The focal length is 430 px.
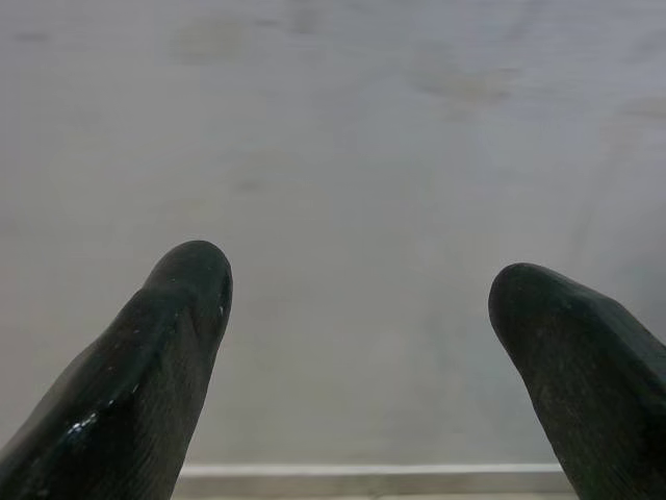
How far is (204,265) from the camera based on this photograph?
9.1 cm

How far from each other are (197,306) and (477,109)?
513 millimetres

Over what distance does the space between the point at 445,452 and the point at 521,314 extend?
865 mm

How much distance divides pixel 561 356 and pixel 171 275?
2.91 inches

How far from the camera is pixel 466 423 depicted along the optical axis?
805mm

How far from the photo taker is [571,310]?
7.7 cm

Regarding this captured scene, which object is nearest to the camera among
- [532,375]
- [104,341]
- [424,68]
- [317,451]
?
[104,341]

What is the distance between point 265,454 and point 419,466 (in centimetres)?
31.0

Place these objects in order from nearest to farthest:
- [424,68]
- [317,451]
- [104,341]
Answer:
[104,341], [424,68], [317,451]

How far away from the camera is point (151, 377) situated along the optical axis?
61 mm

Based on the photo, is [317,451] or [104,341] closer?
[104,341]

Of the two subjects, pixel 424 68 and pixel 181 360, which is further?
pixel 424 68

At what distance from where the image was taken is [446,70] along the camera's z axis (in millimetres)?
489

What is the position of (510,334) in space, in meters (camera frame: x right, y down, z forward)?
(0.039, 0.019, 0.094)

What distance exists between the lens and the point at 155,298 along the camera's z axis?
0.243 feet

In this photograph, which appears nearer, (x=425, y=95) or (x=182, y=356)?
(x=182, y=356)

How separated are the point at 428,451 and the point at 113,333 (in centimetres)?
88.8

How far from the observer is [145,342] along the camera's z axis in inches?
2.49

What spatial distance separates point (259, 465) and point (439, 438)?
0.351 meters

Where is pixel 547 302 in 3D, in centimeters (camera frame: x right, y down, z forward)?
(4.2, 1.0, 8.4)

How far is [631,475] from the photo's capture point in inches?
2.39

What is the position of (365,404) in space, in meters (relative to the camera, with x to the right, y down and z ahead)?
(0.056, 0.279, 0.765)

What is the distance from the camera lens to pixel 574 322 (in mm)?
74
